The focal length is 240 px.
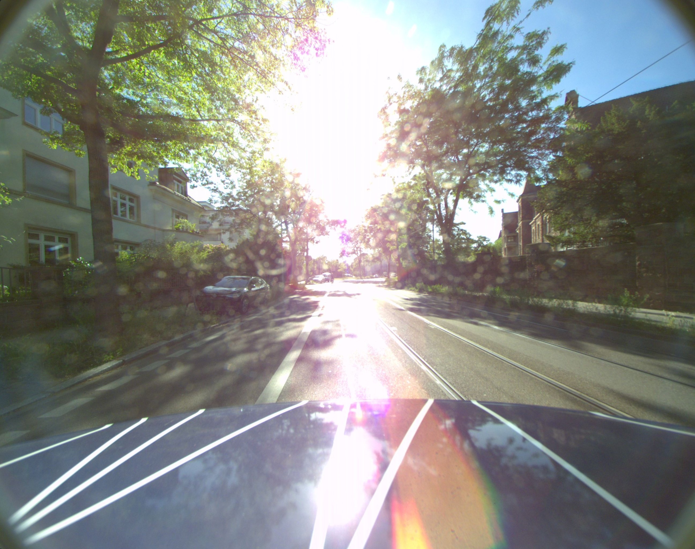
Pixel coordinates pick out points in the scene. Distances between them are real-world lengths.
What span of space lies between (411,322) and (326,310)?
4497 millimetres

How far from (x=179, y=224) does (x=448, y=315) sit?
20.3 metres

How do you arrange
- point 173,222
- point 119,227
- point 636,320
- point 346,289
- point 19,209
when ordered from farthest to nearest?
point 346,289 → point 173,222 → point 119,227 → point 19,209 → point 636,320

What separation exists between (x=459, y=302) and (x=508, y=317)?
4.56 m

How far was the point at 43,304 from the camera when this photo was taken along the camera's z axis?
684cm

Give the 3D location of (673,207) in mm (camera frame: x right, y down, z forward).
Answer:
(15145, -3233, 11383)

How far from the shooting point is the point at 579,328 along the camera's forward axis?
689 centimetres

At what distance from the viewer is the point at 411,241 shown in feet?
138

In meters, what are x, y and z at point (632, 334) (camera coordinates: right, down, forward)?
(6.78, 1.37, 5.84)

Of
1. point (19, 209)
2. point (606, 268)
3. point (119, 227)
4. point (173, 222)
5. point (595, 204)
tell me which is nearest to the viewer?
point (606, 268)

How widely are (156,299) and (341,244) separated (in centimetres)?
6271

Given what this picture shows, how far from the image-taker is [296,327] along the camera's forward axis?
799 centimetres

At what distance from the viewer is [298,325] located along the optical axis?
8.40 m

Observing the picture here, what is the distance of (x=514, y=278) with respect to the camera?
1440cm

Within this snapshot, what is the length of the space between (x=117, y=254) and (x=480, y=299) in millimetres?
21032

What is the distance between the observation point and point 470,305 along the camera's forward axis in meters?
12.1

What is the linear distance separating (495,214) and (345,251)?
56.5m

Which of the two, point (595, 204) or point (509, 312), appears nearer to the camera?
point (509, 312)

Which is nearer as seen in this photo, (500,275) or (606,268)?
(606,268)

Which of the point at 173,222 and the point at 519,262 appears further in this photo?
the point at 173,222

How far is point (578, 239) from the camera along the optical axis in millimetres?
16353

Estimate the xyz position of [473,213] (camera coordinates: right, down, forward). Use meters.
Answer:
(9.52, -4.89, 18.69)

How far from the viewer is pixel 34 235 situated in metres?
10.9
